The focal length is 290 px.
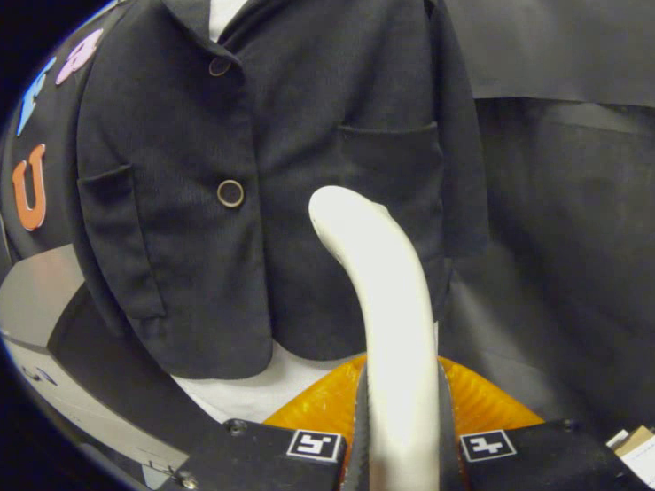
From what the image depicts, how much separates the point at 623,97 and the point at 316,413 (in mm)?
462

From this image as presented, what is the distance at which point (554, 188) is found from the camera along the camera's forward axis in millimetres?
328

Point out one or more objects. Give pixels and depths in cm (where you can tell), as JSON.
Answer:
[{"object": "dark jacket", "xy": [277, 152]}, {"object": "white garment steamer", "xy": [385, 294]}, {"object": "patch pocket", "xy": [388, 157]}, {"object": "black cloth wall", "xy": [632, 188], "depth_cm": 19.6}, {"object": "small paper tag", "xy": [650, 454]}]

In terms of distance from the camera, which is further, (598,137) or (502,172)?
(502,172)

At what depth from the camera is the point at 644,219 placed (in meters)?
0.187

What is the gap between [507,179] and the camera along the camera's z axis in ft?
1.341

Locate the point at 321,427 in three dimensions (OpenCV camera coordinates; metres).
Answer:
(-0.008, 0.071, 0.079)

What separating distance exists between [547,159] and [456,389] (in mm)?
426

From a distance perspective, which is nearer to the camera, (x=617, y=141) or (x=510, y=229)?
(x=617, y=141)

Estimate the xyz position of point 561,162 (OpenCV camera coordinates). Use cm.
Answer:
(33.4, -14.8, 30.0)

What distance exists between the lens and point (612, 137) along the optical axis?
0.198m

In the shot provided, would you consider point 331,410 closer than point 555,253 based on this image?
Yes

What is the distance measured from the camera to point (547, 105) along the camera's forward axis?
11.03 inches

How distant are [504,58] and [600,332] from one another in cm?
56.5

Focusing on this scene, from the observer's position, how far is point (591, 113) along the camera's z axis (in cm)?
21.4

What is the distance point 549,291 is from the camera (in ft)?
1.217

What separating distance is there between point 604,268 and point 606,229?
7.0 cm

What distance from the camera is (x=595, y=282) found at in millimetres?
286
